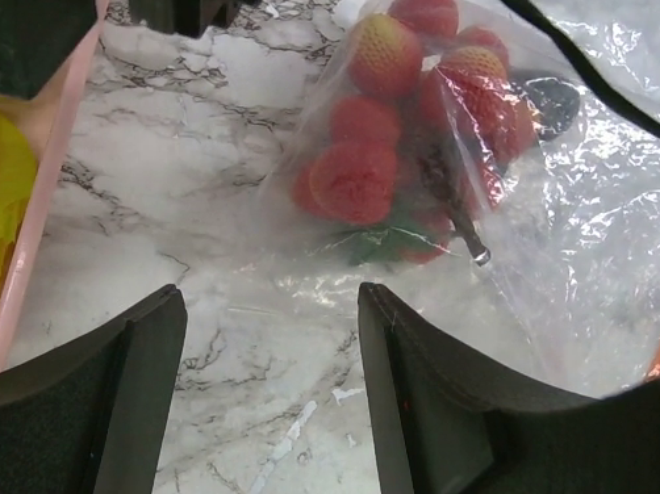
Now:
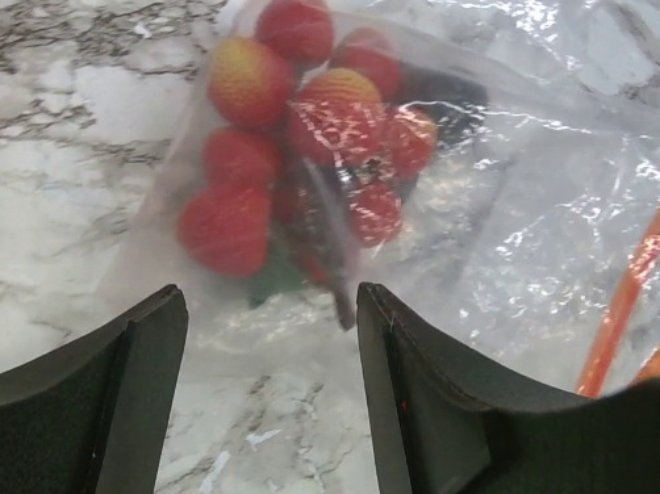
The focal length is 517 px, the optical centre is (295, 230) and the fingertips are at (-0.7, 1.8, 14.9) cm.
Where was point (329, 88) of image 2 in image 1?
[467, 61]
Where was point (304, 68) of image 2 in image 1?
[433, 48]
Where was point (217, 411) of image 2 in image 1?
[309, 362]
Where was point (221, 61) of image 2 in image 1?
[368, 31]
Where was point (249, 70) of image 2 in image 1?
[393, 41]
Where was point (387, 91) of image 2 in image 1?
[506, 75]
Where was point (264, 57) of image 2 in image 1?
[406, 31]
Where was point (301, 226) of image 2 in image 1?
[423, 185]
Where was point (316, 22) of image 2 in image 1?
[450, 8]
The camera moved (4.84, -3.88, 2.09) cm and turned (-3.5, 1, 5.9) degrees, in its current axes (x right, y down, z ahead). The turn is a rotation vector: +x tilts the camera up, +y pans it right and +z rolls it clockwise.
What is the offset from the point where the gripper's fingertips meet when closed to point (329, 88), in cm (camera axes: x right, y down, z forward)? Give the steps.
In image 1: (467, 61)
Lens distortion: small
With the camera's turn undone = (467, 61) rotated by (3.5, -1, -5.9) degrees = (441, 10)
Parallax in x = 441 - 329 = 112 px
Pixels from centre = 441 - 295 = 146 px
Depth = (focal length * move right - pixels from centre * move ahead) / parallax = (517 * 4.84 - 146 * 2.09) / 112 = (2502.28 - 305.14) / 112 = 2197.14 / 112 = 19.6 cm
Right of the camera = (x - centre x) * depth / focal length = (329 - 295) * 19.6 / 517 = 1.3 cm
Down from the camera = (y - centre y) * depth / focal length = (88 - 230) * 19.6 / 517 = -5.4 cm
From the fingertips = (right, down, depth) - fingertips = (1.3, -5.4, 19.6) - (-0.7, 1.8, 14.9) = (2.0, -7.2, 4.7) cm
Between the fingers? no
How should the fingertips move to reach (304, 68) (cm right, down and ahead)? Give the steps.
In image 1: (433, 48)
Lens distortion: small
With the camera's turn undone = (433, 48) rotated by (3.5, -1, -5.9) degrees = (405, -1)
Parallax in x = 405 - 304 = 101 px
Pixels from centre = 405 - 295 = 110 px
Depth = (focal length * move right - pixels from centre * move ahead) / parallax = (517 * 4.84 - 110 * 2.09) / 101 = (2502.28 - 229.9) / 101 = 2272.38 / 101 = 22.5 cm
Right of the camera = (x - centre x) * depth / focal length = (304 - 295) * 22.5 / 517 = 0.4 cm
Down from the camera = (y - centre y) * depth / focal length = (68 - 230) * 22.5 / 517 = -7.1 cm
From the fingertips = (right, down, depth) - fingertips = (0.4, -7.1, 22.5) - (-0.7, 1.8, 14.9) = (1.1, -8.9, 7.6) cm
Between the fingers? no
